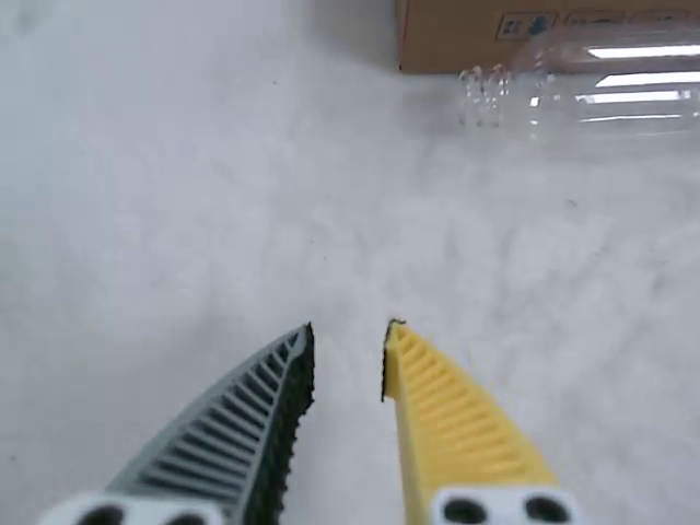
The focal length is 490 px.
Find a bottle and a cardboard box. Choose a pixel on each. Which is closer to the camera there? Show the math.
Bottle: at (614, 79), depth: about 19.5 cm
Cardboard box: at (445, 35), depth: about 17.2 cm
Compare the depths: 17.2 < 19.5
Closer to the camera: cardboard box
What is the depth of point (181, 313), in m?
0.166
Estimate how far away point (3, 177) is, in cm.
18.8
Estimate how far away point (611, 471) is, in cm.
14.8
